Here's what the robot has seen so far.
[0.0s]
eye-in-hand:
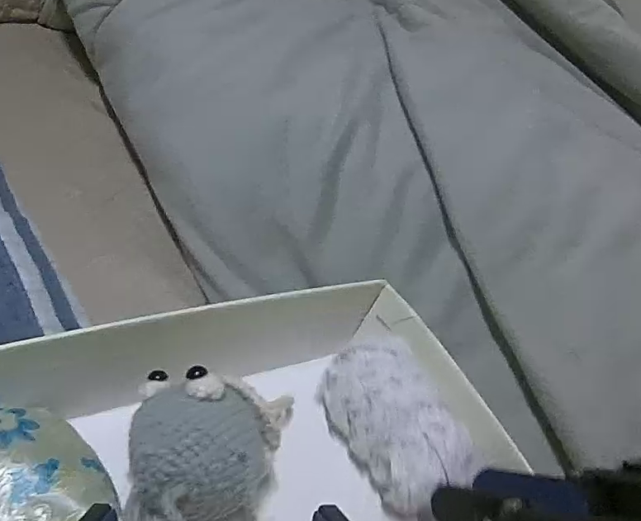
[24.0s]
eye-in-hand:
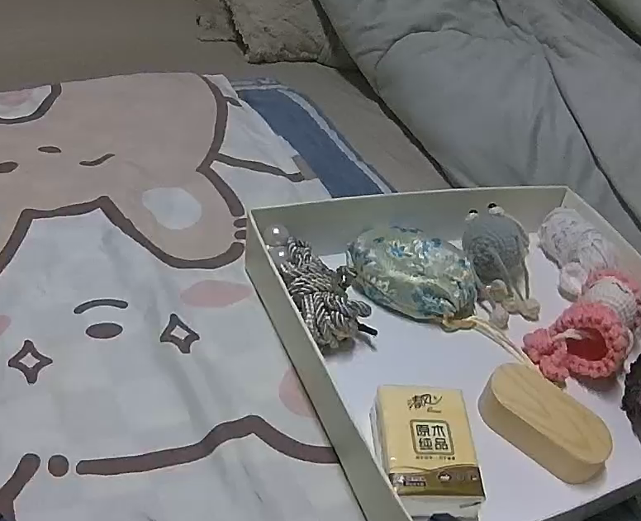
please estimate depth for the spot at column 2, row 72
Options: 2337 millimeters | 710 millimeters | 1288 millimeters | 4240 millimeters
710 millimeters
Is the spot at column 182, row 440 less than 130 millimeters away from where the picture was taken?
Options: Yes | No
No
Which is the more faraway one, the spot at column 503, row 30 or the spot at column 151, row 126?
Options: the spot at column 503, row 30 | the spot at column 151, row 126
the spot at column 503, row 30
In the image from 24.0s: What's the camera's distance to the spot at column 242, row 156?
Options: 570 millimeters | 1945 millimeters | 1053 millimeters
570 millimeters
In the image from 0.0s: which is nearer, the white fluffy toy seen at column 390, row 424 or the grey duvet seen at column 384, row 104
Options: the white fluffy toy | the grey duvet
the white fluffy toy
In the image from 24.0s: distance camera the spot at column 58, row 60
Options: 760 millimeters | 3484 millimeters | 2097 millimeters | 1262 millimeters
760 millimeters
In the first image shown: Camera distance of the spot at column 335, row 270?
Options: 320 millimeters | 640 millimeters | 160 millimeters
320 millimeters
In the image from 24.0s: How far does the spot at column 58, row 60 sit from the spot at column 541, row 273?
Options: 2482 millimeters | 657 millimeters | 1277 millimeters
657 millimeters
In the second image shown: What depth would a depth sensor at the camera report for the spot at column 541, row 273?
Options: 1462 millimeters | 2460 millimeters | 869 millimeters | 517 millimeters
517 millimeters
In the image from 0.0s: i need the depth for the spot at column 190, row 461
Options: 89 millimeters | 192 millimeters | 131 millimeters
192 millimeters
